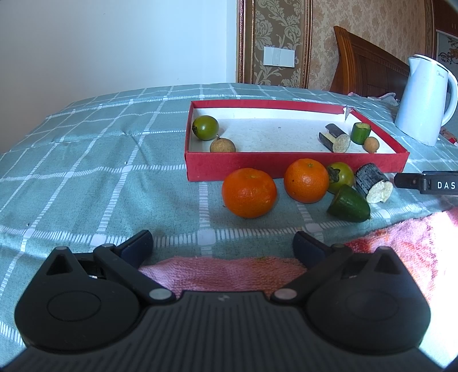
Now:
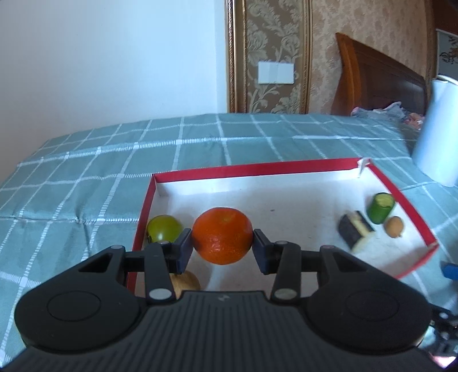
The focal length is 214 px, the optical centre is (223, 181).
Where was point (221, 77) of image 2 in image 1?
[231, 58]
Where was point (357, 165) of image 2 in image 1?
[343, 111]
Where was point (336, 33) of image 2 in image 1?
[334, 27]
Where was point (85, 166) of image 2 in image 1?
[121, 110]
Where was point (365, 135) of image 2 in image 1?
[354, 105]
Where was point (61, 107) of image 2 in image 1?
[84, 77]
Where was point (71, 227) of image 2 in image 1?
[119, 137]
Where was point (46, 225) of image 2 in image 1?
[93, 140]
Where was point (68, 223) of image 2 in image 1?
[115, 136]
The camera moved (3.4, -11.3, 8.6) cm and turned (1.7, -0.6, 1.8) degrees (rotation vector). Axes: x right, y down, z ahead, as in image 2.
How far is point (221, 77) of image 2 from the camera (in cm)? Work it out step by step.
Match in image 1: (231, 58)
Lens distortion: too large to triangulate
Estimated depth ≈ 73.3 cm
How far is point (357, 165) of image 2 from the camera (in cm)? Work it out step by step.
Match in image 1: (343, 111)
Lens distortion: too large to triangulate
Estimated depth ≈ 28.9 cm
